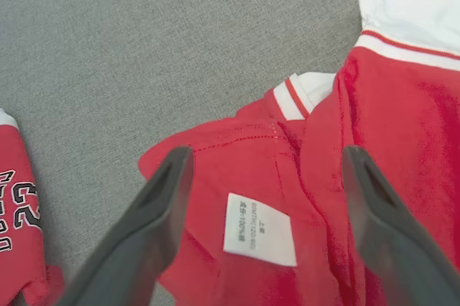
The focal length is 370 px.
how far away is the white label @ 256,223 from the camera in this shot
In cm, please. Roughly 15.7cm from the viewpoint.
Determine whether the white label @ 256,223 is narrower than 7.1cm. Yes
